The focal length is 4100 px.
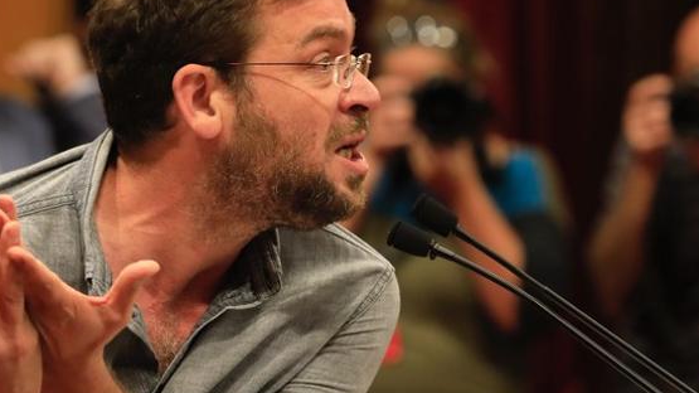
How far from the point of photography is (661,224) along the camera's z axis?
27.3 ft

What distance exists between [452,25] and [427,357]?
2.27 feet

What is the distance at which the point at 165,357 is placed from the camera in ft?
13.2

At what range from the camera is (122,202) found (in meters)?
4.03

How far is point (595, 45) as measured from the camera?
1020 cm

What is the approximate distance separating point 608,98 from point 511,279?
2.91m

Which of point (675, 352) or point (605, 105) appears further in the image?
point (605, 105)

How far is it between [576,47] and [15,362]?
23.3ft

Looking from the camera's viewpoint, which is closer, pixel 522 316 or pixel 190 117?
pixel 190 117

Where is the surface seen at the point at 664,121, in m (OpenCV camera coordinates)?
(0.61, -0.15, 7.95)

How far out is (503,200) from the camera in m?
7.73

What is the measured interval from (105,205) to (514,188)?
3.74 meters

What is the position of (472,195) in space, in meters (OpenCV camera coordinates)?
(0.22, 0.00, 7.46)

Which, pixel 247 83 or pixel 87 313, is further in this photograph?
pixel 247 83

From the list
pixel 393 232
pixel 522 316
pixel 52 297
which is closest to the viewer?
pixel 52 297

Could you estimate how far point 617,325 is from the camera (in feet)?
27.4

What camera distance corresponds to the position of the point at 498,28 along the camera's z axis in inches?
408

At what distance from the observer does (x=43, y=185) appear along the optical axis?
4000mm

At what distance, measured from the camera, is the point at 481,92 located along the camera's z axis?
24.9 feet

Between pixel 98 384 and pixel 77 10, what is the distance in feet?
24.3

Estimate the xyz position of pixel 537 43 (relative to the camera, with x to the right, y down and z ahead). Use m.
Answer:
(0.47, -0.39, 10.32)

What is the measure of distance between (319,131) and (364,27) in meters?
6.38

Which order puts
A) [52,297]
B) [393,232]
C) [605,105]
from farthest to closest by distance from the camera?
[605,105] > [393,232] > [52,297]
